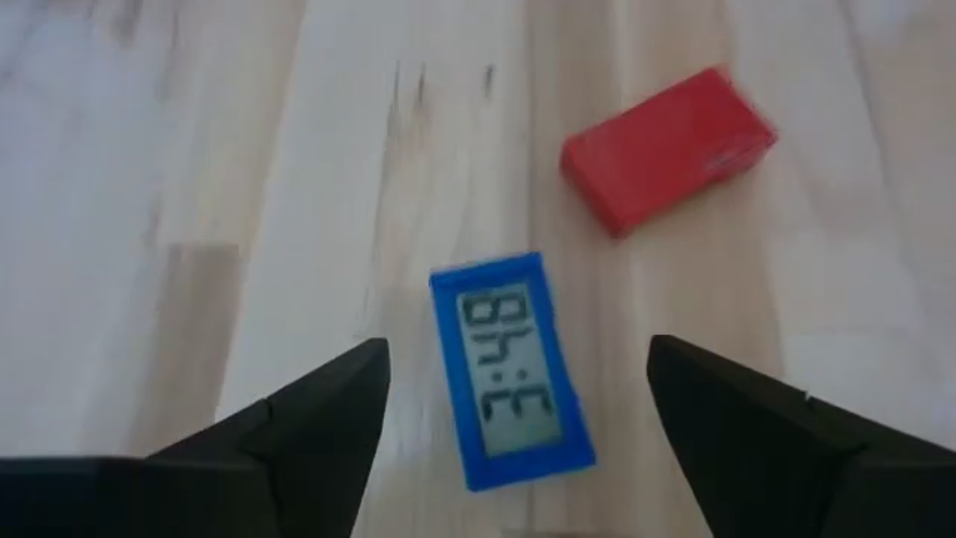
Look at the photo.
Operator: To touch the red block near (668, 147) and then the blue digital clock, should the gripper travel to the left or right?
Robot: left
Operator: If the red block near (668, 147) started tipping sideways toward the blue digital clock, which side of the red block near (668, 147), left or right as the camera sees it, would need a brace?
Robot: left
